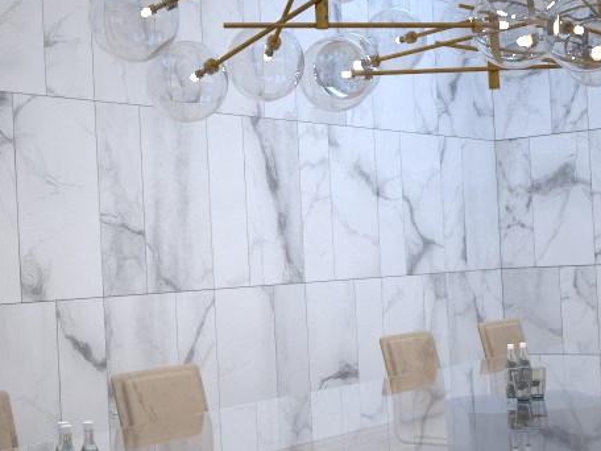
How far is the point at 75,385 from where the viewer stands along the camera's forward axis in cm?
728

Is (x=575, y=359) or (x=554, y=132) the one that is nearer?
(x=575, y=359)

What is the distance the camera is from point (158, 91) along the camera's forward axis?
3993 millimetres

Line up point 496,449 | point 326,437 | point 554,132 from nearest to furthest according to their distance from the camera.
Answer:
point 496,449 → point 326,437 → point 554,132

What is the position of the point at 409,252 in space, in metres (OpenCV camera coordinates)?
(0.95, 0.24, 10.13)

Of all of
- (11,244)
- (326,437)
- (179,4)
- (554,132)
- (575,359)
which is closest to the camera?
(326,437)

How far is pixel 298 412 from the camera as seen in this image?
451cm

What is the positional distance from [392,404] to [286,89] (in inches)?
52.0

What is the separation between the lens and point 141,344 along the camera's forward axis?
7711 mm

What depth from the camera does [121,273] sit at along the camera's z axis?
7.62m

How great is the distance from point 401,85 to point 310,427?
6466 millimetres

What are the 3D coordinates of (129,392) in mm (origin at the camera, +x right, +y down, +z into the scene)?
(-689, 675, 4762)

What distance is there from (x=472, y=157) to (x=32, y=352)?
531 centimetres

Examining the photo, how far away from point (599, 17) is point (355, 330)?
19.3ft

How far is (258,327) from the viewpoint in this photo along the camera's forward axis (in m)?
8.60

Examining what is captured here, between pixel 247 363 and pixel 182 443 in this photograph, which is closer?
pixel 182 443

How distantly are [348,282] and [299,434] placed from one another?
18.2 feet

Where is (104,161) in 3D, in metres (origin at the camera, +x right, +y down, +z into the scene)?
(-1.25, -0.41, 7.56)

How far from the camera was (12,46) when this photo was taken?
23.2 feet

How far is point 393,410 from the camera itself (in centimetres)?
439

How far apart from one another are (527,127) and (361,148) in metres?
2.23

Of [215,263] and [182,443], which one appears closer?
[182,443]

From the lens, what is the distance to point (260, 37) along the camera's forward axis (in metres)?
3.85
